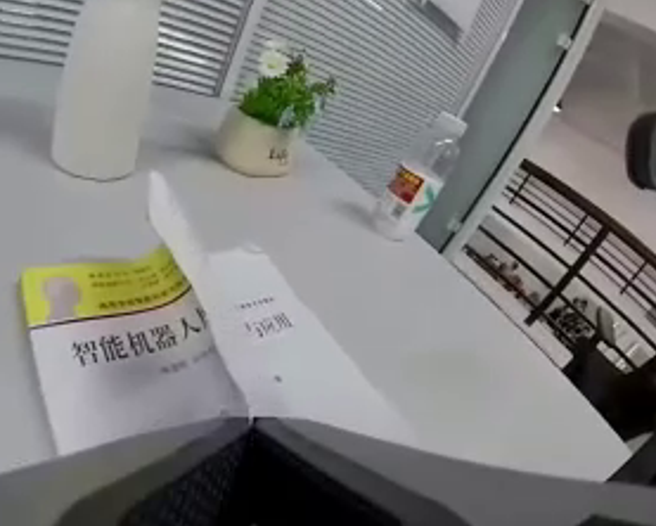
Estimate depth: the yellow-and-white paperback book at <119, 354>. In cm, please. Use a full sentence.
In this image, the depth of the yellow-and-white paperback book at <119, 354> is roughly 17.2 centimetres.
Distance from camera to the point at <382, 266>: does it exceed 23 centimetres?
yes
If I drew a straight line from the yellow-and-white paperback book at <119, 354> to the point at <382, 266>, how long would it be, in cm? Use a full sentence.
A straight line from the yellow-and-white paperback book at <119, 354> to the point at <382, 266> would be 33.9 centimetres long.
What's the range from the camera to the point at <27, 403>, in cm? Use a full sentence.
From the lens, the point at <27, 403> is about 13.0 centimetres away.
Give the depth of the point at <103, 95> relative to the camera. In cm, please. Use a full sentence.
The estimated depth of the point at <103, 95> from the camera is 26.4 centimetres.
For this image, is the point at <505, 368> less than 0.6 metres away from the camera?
yes
